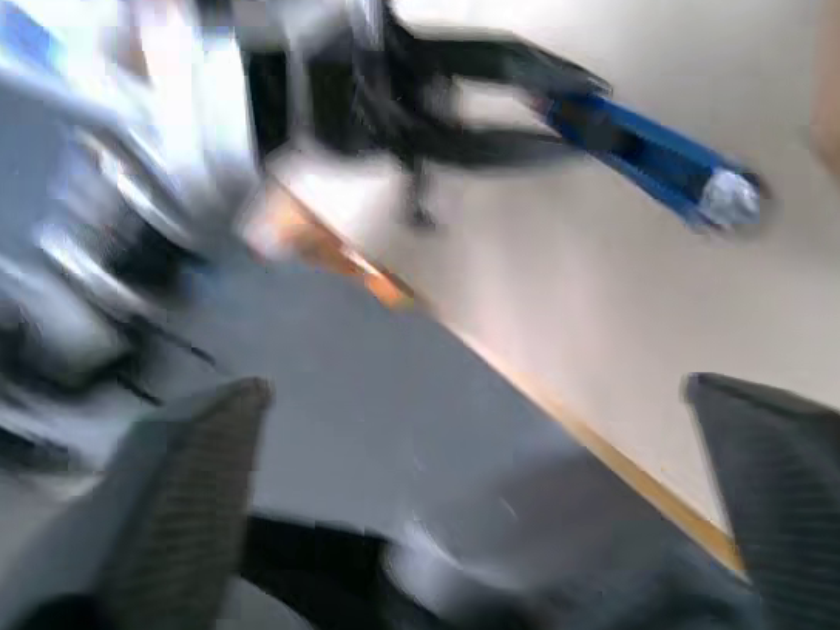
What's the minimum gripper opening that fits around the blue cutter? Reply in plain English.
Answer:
A gripper closing on the blue cutter needs an opening of about 1.8 centimeters.
